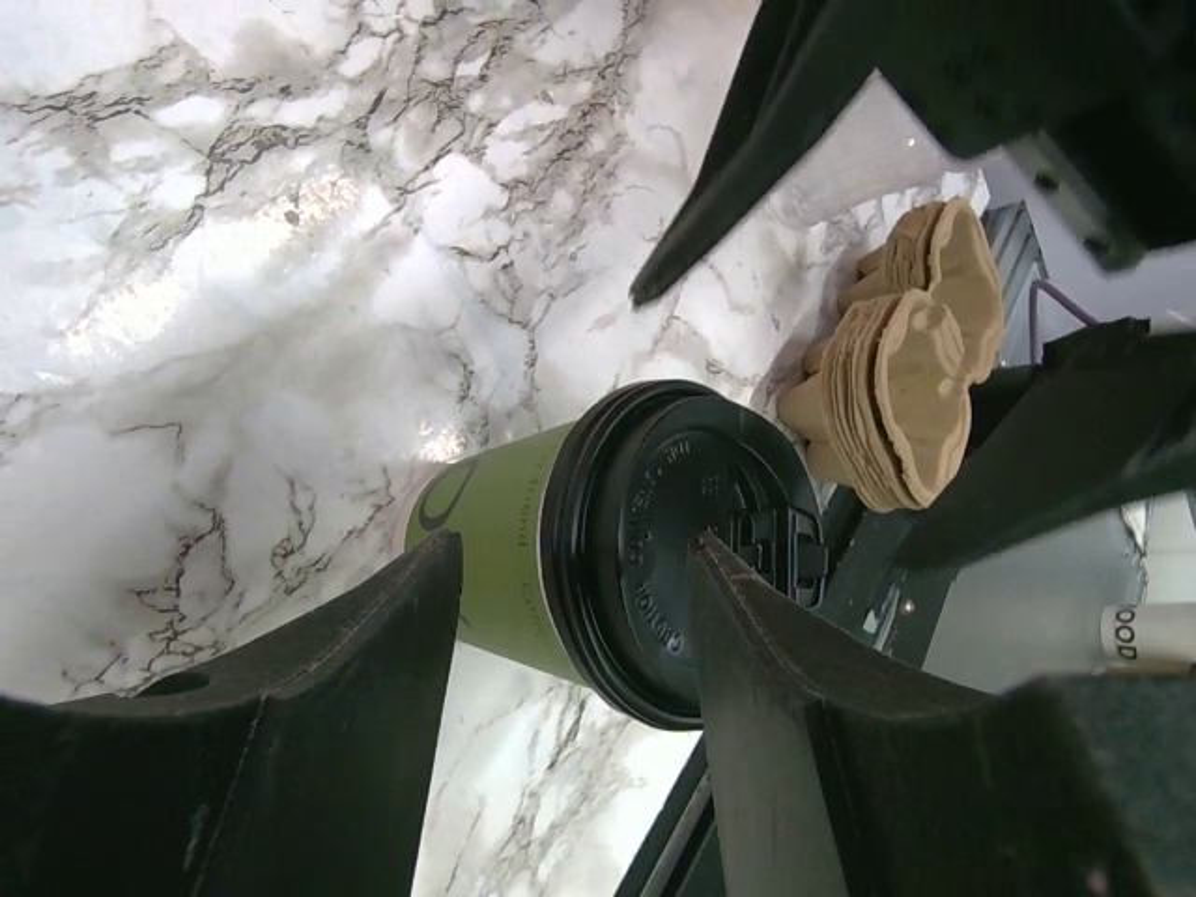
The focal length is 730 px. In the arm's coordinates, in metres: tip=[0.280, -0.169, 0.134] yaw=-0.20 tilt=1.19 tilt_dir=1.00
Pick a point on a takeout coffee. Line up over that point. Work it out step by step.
Takeout coffee: pixel (514, 552)
Spot straight below the gripper: (336, 564)
Error right in the image ≈ 0.008 m
Error up in the image ≈ 0.002 m
Image right, in the arm's axes = (cos(yaw), sin(yaw)) = (cos(-0.20), sin(-0.20)) = (0.980, -0.199)
Image up, in the arm's axes = (-sin(yaw), cos(yaw)) = (0.199, 0.980)
Move = error right × image right + error up × image up = 0.008 × (0.980, -0.199) + 0.002 × (0.199, 0.980) = (0.008, 0.000) m
New position = tip + move = (0.280, -0.169) + (0.008, 0.000) = (0.288, -0.169) m
Distance to move = √(0.008² + 0.000²) = 0.008 m
Lined up before the move (within 0.02 m)? 0.008 < 0.02, so yes
